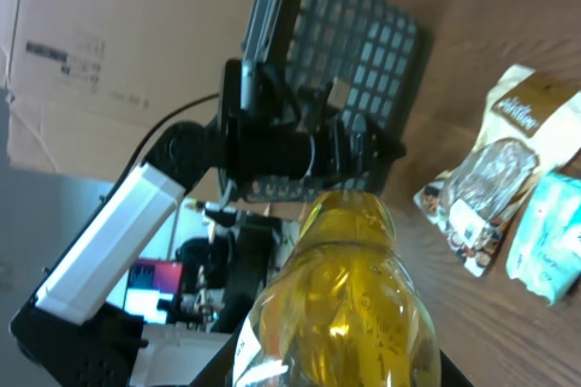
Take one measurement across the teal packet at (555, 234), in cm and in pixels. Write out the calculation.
Real size ≈ 11.3 cm
Edges: (534, 292), (576, 180)
Size in the image = √((576 − 534)² + (292 − 180)²) = 120 px
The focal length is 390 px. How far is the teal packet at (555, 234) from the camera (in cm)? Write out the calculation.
Distance from the camera = focal length × real size ÷ size in the image = 390 × 11.3 ÷ 120 = 36.7 cm
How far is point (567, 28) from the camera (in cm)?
43.2
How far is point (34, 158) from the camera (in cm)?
81.7
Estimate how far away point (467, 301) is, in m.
0.488
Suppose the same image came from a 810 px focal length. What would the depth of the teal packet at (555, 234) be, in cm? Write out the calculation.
Distance from the camera = focal length × real size ÷ size in the image = 810 × 11.3 ÷ 120 = 76.3 cm
